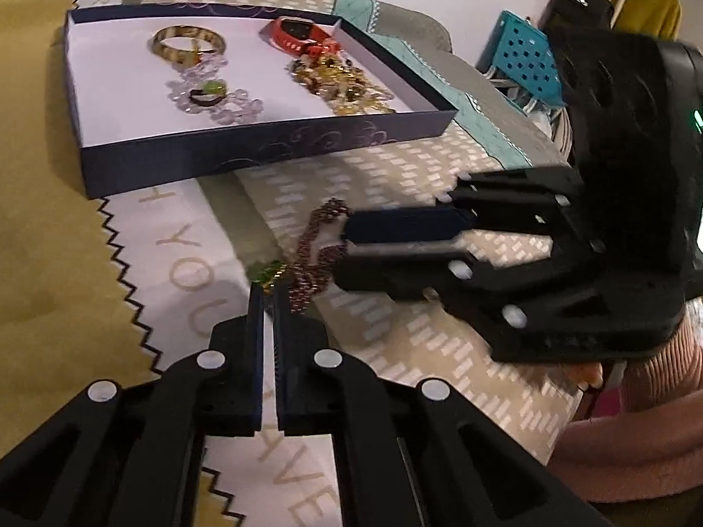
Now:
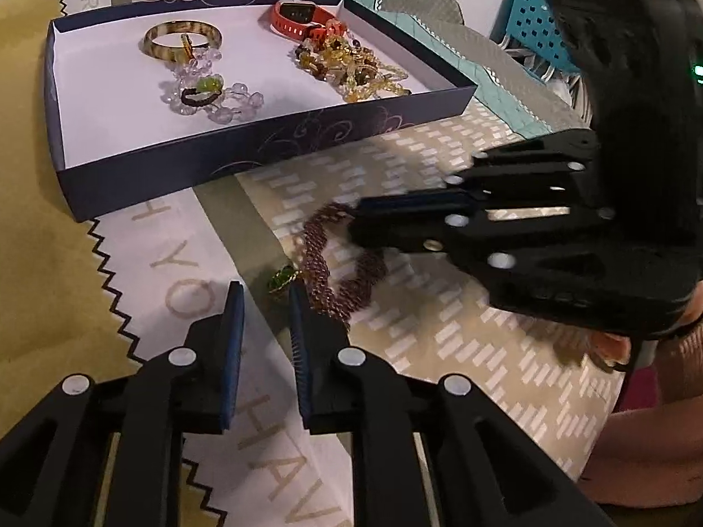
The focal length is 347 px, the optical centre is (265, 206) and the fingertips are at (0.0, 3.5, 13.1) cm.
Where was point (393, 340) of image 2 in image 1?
[370, 325]
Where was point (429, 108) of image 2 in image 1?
[411, 127]
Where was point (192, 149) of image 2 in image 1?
[197, 144]
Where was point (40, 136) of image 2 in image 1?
[53, 117]
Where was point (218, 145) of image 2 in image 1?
[219, 143]
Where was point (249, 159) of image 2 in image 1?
[247, 157]
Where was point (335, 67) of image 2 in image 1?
[328, 83]
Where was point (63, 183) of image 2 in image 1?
[81, 159]
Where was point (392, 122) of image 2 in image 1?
[377, 137]
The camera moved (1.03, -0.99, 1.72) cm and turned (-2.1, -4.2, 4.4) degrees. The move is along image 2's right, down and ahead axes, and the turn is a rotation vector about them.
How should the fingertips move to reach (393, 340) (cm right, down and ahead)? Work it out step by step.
Same point in image 1: (370, 325)
Lens distortion: too large to triangulate
Depth by eye: about 12.7 cm
Right of the camera: about 5.2 cm
Down from the camera: about 5.5 cm
From the fingertips = (right, down, depth) - fingertips = (5.2, 5.5, 12.7) - (0.0, 3.5, 13.1) = (5.2, 2.0, -0.4) cm
Is that point where the fingertips would close? no
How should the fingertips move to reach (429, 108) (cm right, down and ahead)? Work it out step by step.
Same point in image 1: (411, 127)
Lens distortion: too large to triangulate
Depth by eye: about 21.6 cm
Right of the camera: about 11.5 cm
Down from the camera: about -6.9 cm
From the fingertips = (right, down, depth) - fingertips = (11.5, -6.9, 21.6) - (0.0, 3.5, 13.1) = (11.5, -10.4, 8.5) cm
Is that point where the fingertips would close? no
